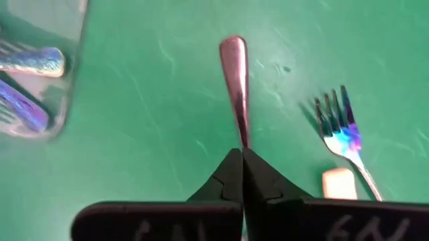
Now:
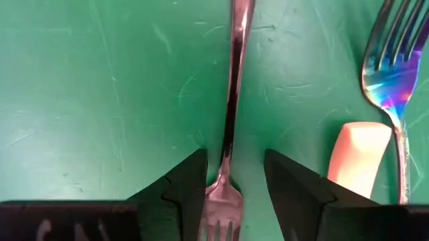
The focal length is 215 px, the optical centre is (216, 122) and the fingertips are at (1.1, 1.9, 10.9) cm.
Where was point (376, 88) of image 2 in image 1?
[335, 146]
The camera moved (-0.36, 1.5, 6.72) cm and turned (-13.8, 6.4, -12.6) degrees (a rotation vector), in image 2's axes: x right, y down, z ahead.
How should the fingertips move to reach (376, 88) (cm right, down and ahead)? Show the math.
Match in image 1: (335, 146)
Lens distortion: small
Corrected for the turn = (335, 146) rotated by (13.8, -6.4, 12.6) degrees = (302, 116)
Shift in x = 302 − 376 = -74 px
Pixels from centre = 302 − 216 = 86 px
Depth = (focal length × move right − pixels from centre × move ahead) / shift = (215 × (-0.36) − 86 × 6.72) / (-74) = (-77.4 − 577.92) / (-74) = -655.32 / (-74) = 8.9 cm
Right of the camera = (x − centre x) × depth / focal length = (376 − 216) × 8.9 / 215 = 6.6 cm
Down from the camera = (y − centre y) × depth / focal length = (88 − 122) × 8.9 / 215 = -1.4 cm
Offset = (right, down, depth) − fingertips = (6.6, -1.4, 8.9) − (1.1, 1.9, 10.9) = (5.5, -3.3, -2.0) cm
Would the fingertips close on that exact spot? no
